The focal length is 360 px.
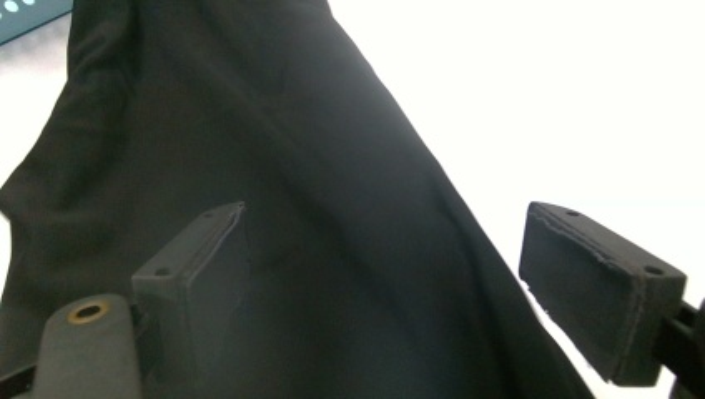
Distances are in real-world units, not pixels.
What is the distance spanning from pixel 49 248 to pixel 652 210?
0.28 m

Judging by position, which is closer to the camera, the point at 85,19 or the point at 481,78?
the point at 481,78

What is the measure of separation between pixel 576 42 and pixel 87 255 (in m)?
0.31

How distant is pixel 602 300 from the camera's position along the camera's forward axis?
2.63 inches

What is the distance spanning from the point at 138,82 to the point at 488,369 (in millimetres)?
259

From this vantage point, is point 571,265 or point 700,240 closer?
point 571,265

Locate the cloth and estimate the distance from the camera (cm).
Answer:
(333,206), 16.3 cm

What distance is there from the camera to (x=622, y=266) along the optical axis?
62 millimetres

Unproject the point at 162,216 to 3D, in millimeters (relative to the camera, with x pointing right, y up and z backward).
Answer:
(-95, -9, -180)

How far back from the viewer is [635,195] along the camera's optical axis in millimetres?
160

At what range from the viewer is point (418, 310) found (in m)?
0.13

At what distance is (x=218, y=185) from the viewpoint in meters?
0.18

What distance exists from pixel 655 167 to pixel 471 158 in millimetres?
83

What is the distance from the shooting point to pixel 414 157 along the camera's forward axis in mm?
173

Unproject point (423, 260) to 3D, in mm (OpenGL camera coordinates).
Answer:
(27, -23, -139)

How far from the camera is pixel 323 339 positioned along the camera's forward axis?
125 millimetres

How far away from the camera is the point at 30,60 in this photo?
0.31 m

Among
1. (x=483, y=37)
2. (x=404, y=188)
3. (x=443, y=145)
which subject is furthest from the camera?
(x=483, y=37)
